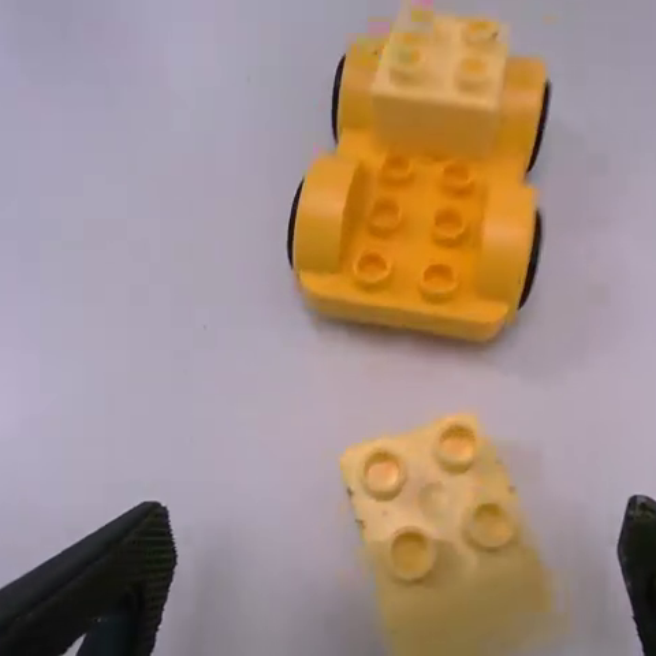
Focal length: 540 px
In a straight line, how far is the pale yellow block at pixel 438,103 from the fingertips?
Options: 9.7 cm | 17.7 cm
9.7 cm
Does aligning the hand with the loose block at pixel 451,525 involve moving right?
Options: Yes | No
Yes
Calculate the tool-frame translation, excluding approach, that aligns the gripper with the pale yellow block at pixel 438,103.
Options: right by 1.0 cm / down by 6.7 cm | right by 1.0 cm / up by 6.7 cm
right by 1.0 cm / up by 6.7 cm
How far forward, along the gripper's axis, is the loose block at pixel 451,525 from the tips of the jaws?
0.6 cm.
